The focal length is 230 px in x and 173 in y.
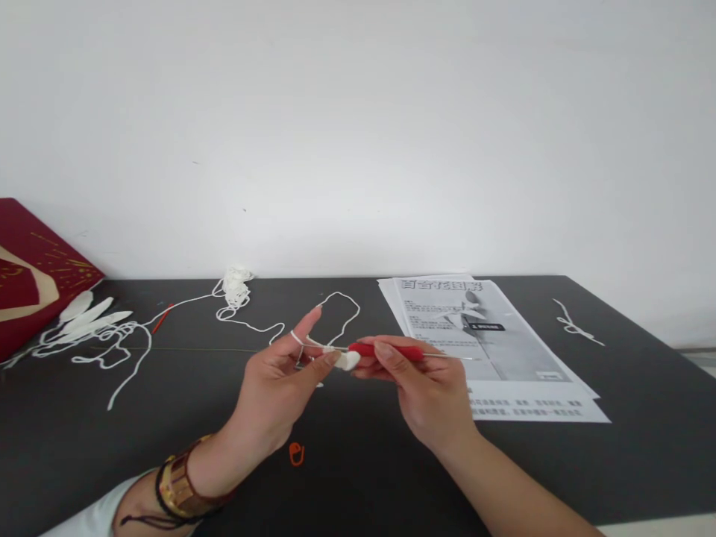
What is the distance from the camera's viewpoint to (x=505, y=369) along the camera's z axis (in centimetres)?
35.3

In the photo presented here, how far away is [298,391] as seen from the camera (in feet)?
0.565

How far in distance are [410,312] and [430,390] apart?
0.796 feet

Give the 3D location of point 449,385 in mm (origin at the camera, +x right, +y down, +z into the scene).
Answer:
(71, 123, 191)

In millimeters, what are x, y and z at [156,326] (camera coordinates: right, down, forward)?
(-323, 124, 338)

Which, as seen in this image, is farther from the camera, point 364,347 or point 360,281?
point 360,281

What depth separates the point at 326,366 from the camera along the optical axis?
0.683ft

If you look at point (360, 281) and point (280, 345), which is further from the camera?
point (360, 281)

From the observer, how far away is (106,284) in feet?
1.294

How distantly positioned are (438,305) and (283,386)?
34.0 cm

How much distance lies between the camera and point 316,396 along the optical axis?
0.333 m

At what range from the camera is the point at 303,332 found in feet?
0.705

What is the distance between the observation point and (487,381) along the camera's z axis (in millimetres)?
334

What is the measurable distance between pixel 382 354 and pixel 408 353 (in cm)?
2.2

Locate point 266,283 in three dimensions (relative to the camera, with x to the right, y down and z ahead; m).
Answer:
(-0.186, 0.040, 0.446)

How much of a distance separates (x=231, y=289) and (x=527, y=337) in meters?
0.517

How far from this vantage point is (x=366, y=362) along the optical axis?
0.213 metres

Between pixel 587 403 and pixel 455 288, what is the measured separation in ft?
0.857

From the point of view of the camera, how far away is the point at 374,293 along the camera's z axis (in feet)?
1.479

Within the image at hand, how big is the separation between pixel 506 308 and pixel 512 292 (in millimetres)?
68
